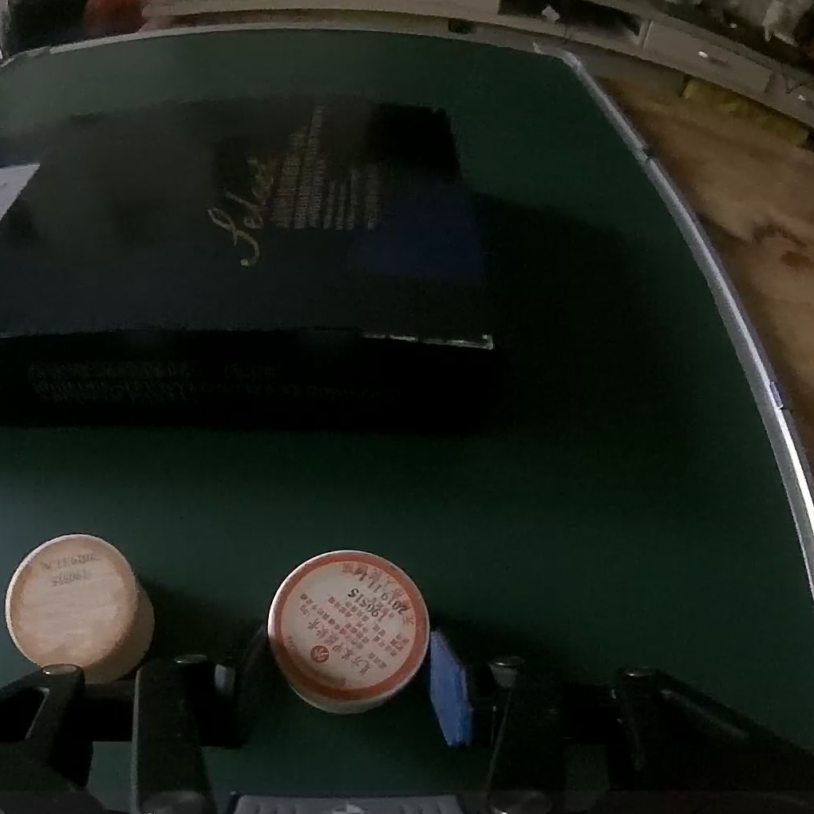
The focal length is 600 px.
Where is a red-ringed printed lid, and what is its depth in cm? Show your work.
Position in the image: (347, 630)
Opposite edges: (307, 561), (391, 698)
Span in pixels = √((391 − 307)² + (698 − 561)²) = 161 px
True span ≈ 3.6 cm
Distance from the camera = focal length × true span / span in pixels = 600 × 3.6 / 161 = 13.4 cm
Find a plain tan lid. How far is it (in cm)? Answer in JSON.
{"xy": [72, 617], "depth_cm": 14.3}
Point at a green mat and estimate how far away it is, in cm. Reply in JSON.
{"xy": [593, 461], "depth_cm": 20.0}
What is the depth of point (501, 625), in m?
0.17
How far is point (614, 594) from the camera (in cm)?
17.6
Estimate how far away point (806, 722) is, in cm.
15.3
